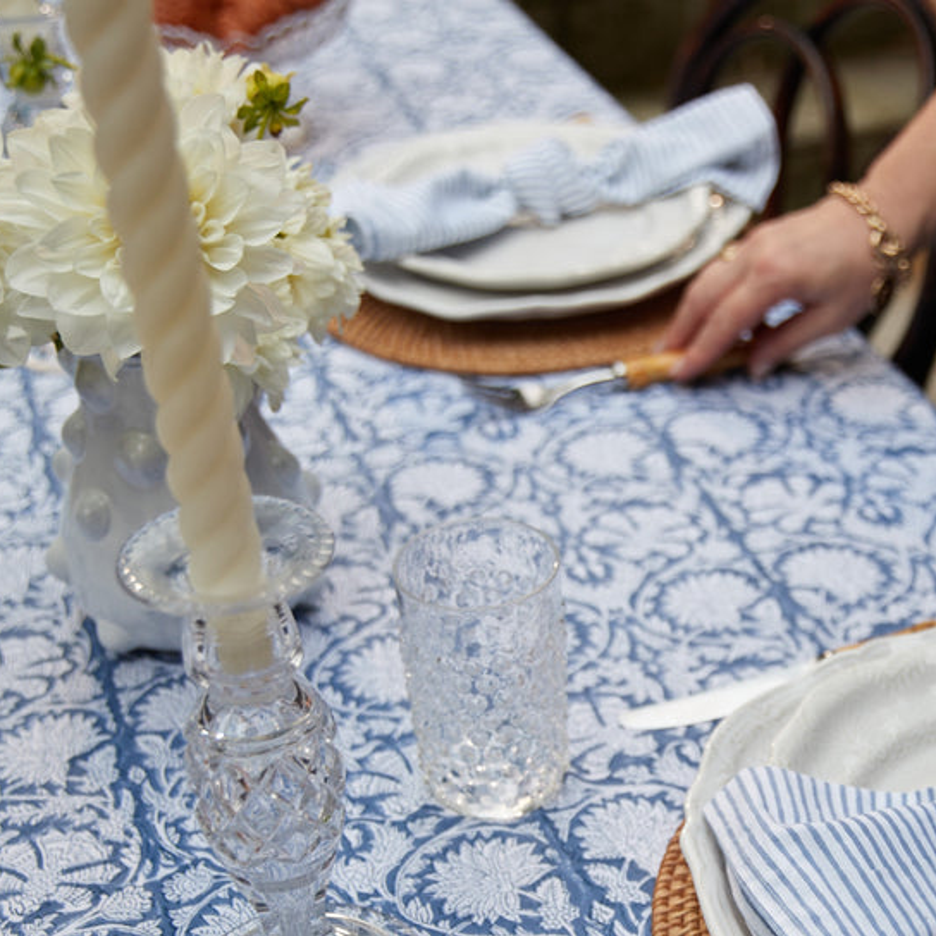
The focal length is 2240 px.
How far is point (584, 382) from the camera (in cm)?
126.1
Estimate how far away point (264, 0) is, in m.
1.500
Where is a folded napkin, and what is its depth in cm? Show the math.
Location: (573, 178)
Opposite edges: (350, 226), (776, 133)
Size in pixels = sqrt((776 - 350)^2 + (226 - 133)^2) = 436 px
True size: about 26.4 cm
Distance = focal length * true size / size in pixels = 2240 * 26.4 / 436 = 135.6 cm
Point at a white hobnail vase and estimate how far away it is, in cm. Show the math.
Location: (136, 494)
Opposite edges: (102, 642), (140, 360)
Size in pixels = sqrt((140 - 102)^2 + (642 - 360)^2) = 285 px
True size: about 13.6 cm
Distance = focal length * true size / size in pixels = 2240 * 13.6 / 285 = 106.9 cm
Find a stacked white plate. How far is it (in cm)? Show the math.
Location: (534, 248)
Opposite edges: (341, 172), (723, 245)
Size in pixels = sqrt((723 - 341)^2 + (245 - 172)^2) = 389 px
True size: about 23.0 cm
Distance = focal length * true size / size in pixels = 2240 * 23.0 / 389 = 132.4 cm
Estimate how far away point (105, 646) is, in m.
1.119
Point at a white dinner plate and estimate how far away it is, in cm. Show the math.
Location: (553, 301)
Opposite edges: (377, 298), (745, 222)
Size in pixels = sqrt((745 - 377)^2 + (298 - 222)^2) = 376 px
True size: about 21.8 cm
Distance = focal length * true size / size in pixels = 2240 * 21.8 / 376 = 129.9 cm
